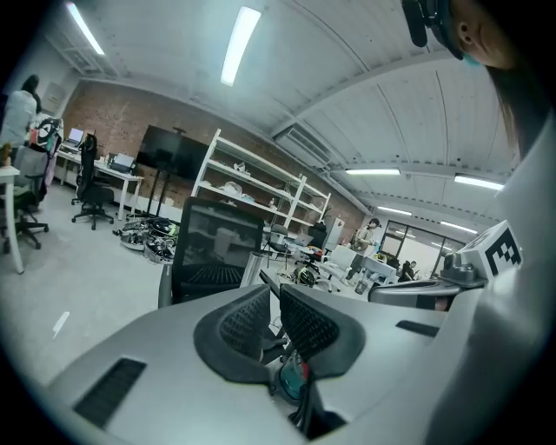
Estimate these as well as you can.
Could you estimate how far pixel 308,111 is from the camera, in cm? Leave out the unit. 183.3
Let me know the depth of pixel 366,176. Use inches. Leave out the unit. 142.3
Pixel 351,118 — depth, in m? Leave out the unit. 1.802
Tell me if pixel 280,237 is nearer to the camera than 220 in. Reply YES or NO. YES
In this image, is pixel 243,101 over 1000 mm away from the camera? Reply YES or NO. YES
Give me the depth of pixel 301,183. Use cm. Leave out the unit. 302.5
